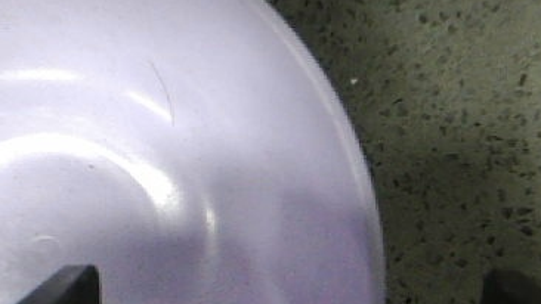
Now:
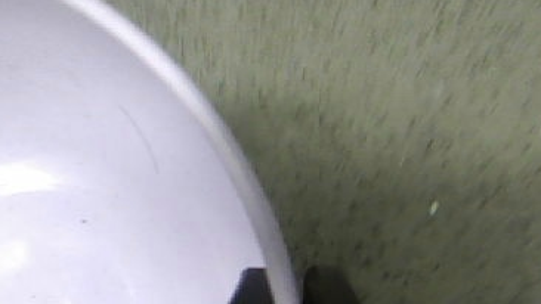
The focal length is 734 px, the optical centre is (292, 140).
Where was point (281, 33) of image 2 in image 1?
out of view
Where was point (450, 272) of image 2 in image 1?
[511, 16]
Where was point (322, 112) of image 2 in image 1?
out of view
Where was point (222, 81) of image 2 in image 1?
out of view
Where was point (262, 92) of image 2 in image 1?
out of view
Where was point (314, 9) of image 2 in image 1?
out of view
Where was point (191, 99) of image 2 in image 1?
moved
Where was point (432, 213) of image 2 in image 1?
out of view
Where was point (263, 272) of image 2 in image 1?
on the gripper
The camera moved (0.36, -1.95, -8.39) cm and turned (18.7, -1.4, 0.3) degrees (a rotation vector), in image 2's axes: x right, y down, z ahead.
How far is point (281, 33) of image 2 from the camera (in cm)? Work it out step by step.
Same point in image 1: out of view, so can't triangulate
Estimated depth ≈ 31.3 cm
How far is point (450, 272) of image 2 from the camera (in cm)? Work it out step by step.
Same point in image 1: (511, 16)
Lens distortion: small
Corrected for the turn = (511, 16) rotated by (-18.7, 1.4, -0.3) degrees = (530, 256)
Shift in x = 530 − 450 = 80 px
Pixels from centre = 530 − 292 = 238 px
Depth = (focal length × move right − pixels from centre × move ahead) / shift = (734 × 0.36 − 238 × (-8.39)) / 80 = (264.24 − (-1996.82)) / 80 = 2261.06 / 80 = 28.3 cm
